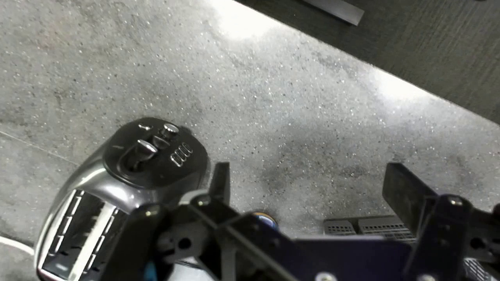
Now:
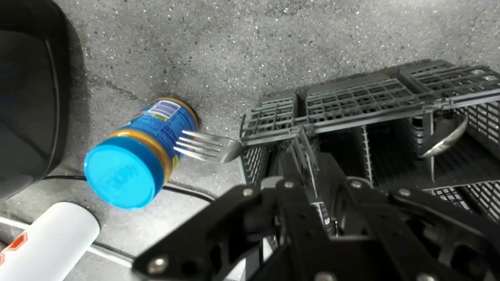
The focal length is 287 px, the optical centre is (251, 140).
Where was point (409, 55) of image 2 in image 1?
hidden
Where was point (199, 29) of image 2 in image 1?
[295, 175]
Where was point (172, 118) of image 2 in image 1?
hidden
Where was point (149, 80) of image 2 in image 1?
[251, 199]
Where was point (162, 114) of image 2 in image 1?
hidden
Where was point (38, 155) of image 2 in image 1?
hidden
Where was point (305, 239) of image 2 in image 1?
on the gripper
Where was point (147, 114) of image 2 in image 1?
hidden
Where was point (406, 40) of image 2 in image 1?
hidden
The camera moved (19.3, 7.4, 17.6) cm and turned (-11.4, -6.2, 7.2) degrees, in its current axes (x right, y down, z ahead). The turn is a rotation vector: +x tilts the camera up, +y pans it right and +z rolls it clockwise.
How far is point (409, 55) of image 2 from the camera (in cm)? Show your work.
Same point in image 1: hidden, so can't triangulate
Depth ~ 31.0 cm
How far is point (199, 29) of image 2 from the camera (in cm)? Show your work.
Same point in image 1: (295, 175)
Lens distortion: small
With the camera's turn undone = (295, 175) rotated by (11.4, 6.2, -7.2) degrees = (328, 110)
Parallax in x = 328 - 199 = 129 px
Pixels from centre = 328 - 251 = 77 px
Depth = (focal length * move right - pixels from centre * move ahead) / parallax = (287 * 19.3 - 77 * 17.6) / 129 = (5539.1 - 1355.2) / 129 = 4183.9 / 129 = 32.4 cm
